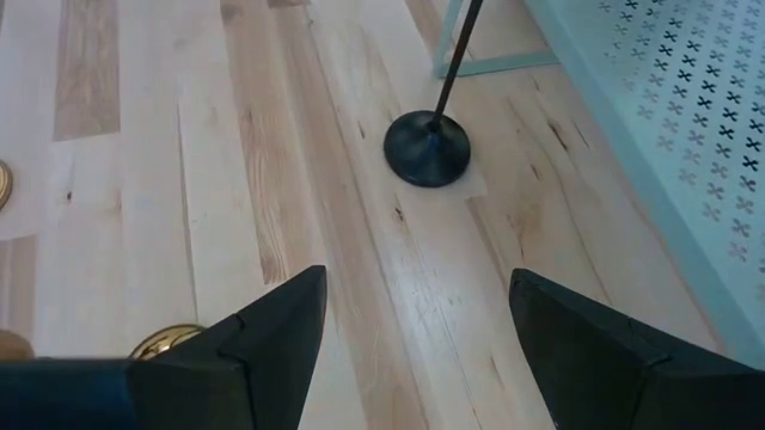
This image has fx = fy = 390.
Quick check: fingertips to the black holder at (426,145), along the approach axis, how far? 18.9 cm
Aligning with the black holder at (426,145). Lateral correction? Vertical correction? right 2.1 cm; up 0.5 cm
